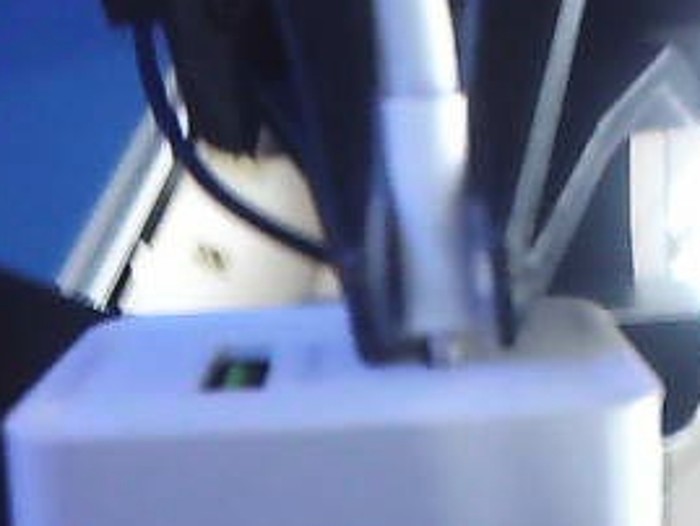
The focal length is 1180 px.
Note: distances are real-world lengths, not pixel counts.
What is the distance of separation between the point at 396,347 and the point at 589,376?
0.016 m

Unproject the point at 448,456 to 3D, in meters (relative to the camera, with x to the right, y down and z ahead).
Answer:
(0.007, 0.013, 0.080)

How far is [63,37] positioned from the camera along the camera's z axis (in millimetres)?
764

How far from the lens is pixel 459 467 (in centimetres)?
8.0

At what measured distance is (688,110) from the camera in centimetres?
14.4

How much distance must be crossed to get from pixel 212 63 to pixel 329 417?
5.3 centimetres

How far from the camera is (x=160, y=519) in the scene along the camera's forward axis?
0.081 m

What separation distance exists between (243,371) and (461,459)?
0.75 inches

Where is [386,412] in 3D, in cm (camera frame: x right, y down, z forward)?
(0.2, 1.0, 8.0)

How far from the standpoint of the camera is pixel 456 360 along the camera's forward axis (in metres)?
0.088

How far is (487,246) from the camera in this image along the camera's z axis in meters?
0.095

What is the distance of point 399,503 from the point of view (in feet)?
0.264

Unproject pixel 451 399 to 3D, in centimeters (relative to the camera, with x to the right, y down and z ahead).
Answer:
(0.7, 0.9, 8.1)

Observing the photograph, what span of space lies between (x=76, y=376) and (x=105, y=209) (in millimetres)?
628

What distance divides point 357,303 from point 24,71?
2.220 feet

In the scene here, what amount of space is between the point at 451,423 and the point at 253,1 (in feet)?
0.193

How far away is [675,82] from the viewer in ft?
0.462

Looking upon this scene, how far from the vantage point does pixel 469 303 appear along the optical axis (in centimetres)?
9.3
